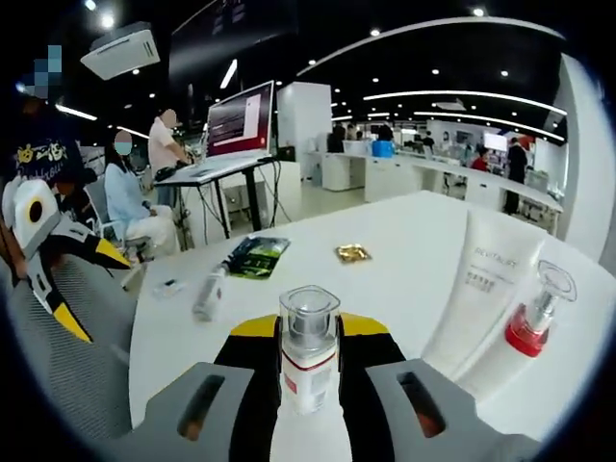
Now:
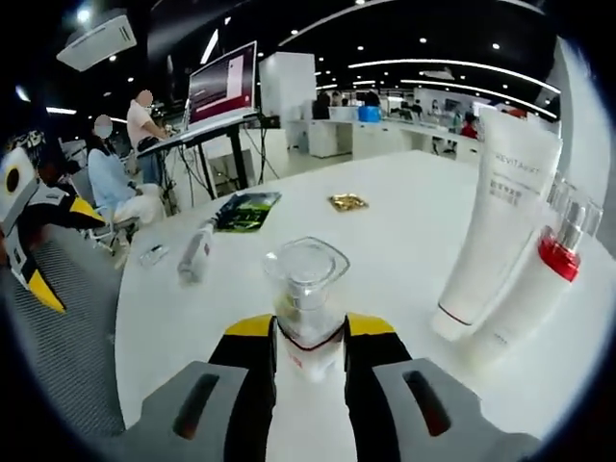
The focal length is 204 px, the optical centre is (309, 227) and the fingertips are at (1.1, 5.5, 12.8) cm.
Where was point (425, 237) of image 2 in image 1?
[422, 290]
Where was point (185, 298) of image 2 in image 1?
[197, 333]
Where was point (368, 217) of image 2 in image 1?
[370, 269]
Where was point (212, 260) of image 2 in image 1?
[224, 302]
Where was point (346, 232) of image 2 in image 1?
[348, 285]
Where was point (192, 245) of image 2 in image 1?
[206, 289]
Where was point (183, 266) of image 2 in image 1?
[197, 307]
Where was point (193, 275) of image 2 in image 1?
[206, 315]
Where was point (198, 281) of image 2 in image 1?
[210, 320]
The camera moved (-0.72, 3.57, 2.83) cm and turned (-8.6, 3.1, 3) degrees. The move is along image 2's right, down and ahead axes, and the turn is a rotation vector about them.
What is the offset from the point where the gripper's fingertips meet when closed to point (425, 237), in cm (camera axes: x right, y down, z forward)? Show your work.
Match in image 1: (422, 290)
Lens distortion: too large to triangulate
Estimated depth ≈ 27.9 cm
Right of the camera ≈ 17.9 cm
Down from the camera ≈ 1.5 cm
From the fingertips = (right, down, depth) − fingertips = (17.9, 1.5, 27.9) − (1.1, 5.5, 12.8) = (16.8, -4.0, 15.1) cm
Would closing now pinch that exact spot? no
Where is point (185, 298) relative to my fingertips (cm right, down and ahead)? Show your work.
Match in image 1: (197, 333)
Lens distortion: too large to triangulate
Estimated depth ≈ 20.4 cm
Right of the camera ≈ -15.2 cm
Down from the camera ≈ 8.7 cm
From the fingertips = (right, down, depth) − fingertips = (-15.2, 8.7, 20.4) − (1.1, 5.5, 12.8) = (-16.3, 3.2, 7.6) cm
Would closing now pinch that exact spot? no
